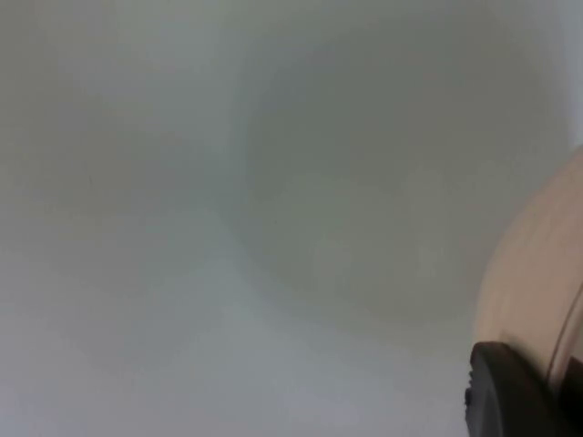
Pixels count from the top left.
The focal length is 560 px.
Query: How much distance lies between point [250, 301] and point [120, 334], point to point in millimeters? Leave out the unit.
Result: 47
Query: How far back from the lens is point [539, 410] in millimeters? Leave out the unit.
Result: 88
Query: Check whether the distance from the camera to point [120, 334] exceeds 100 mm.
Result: yes
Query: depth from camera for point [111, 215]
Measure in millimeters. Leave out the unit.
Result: 190
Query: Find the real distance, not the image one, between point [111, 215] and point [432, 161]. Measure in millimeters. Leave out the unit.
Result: 123
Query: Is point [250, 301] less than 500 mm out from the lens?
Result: yes
